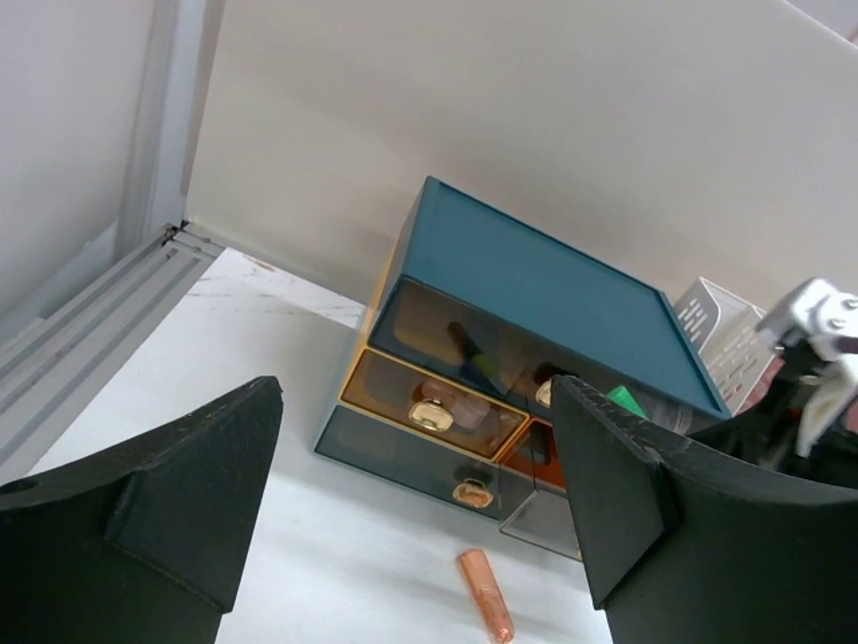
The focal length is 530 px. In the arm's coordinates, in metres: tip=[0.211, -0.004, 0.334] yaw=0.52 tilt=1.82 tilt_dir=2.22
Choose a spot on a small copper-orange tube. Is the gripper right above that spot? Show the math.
Small copper-orange tube: at (485, 613)
Spot straight below the gripper: below the picture
Offset right in the picture ≈ 0.209 m
Offset up in the picture ≈ 0.126 m
Picture right, in the arm's axes = (cos(yaw), sin(yaw)) = (cos(0.52), sin(0.52)) = (0.868, 0.497)
Picture up, in the arm's axes = (-sin(yaw), cos(yaw)) = (-0.497, 0.868)
Move = offset right · picture right + offset up · picture up = 0.209 · (0.868, 0.497) + 0.126 · (-0.497, 0.868) = (0.119, 0.213) m
New position = tip + move = (0.211, -0.004) + (0.119, 0.213) = (0.330, 0.209) m
Length of the move = √(0.119² + 0.213²) = 0.244 m
Lined up (within 0.02 m)? 0.244 ≥ 0.02, so no
